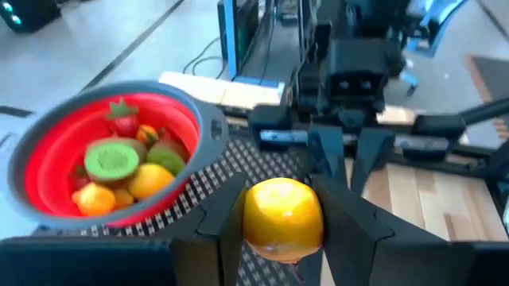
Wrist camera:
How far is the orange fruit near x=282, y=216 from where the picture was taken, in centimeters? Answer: 8.4 cm.
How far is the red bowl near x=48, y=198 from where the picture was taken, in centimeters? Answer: 25.3 cm.
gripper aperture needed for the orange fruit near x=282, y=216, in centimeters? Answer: 2.7 cm.
